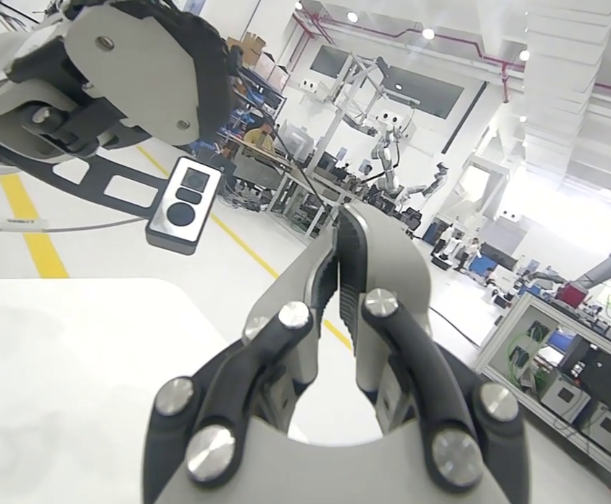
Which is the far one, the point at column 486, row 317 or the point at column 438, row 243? point at column 438, row 243
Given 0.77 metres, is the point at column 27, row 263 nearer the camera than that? nope
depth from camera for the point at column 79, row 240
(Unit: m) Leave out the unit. 1.87
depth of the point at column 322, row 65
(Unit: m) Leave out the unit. 6.96
